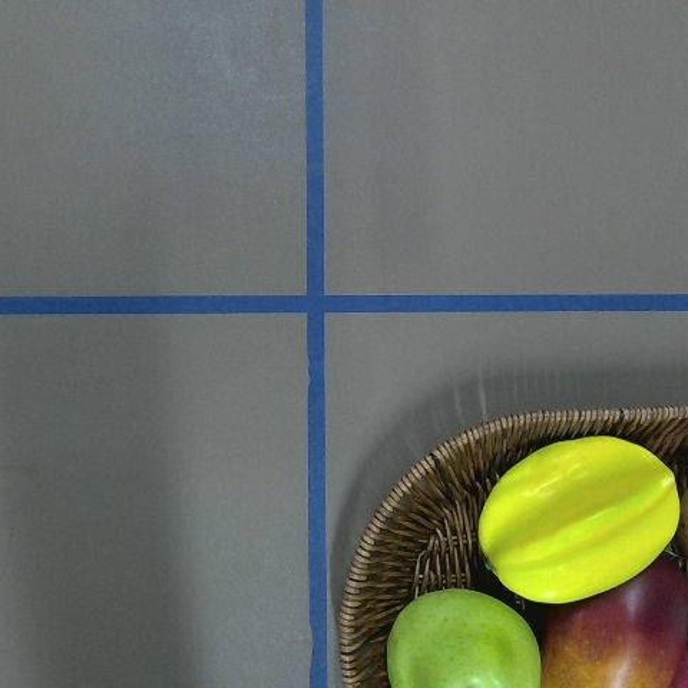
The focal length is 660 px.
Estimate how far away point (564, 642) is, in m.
0.325
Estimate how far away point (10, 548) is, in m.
0.363
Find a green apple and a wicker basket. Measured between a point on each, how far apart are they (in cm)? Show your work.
Green apple: at (456, 638), depth ≈ 32.5 cm
Wicker basket: at (417, 548), depth ≈ 36.9 cm
Difference in the image plane ≈ 3.3 cm
Depth difference = 36.9 − 32.5 = 4.4 cm
Total distance = √(difference in the image plane² + depth difference²) = √(3.3² + 4.4²) = 5.5 cm
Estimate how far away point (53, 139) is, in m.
0.368
